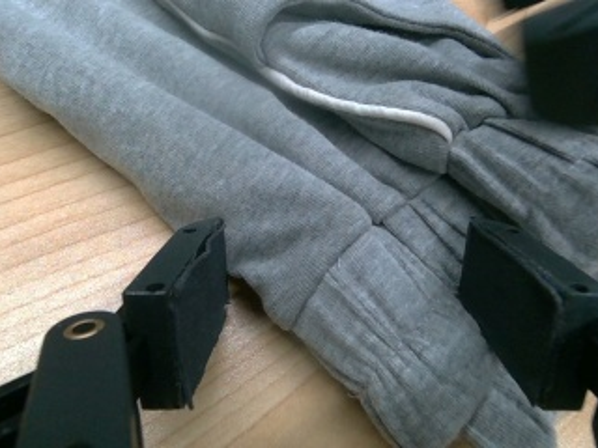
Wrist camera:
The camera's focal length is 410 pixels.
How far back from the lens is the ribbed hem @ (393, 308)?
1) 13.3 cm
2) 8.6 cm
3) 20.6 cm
2)
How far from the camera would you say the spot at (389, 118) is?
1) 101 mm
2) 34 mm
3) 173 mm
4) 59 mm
1)
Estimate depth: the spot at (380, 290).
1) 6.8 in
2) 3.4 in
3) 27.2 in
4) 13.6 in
2)
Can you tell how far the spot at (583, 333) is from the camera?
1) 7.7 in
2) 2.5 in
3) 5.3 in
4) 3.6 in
2)
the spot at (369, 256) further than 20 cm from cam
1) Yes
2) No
2)
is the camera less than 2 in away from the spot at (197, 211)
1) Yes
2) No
2)
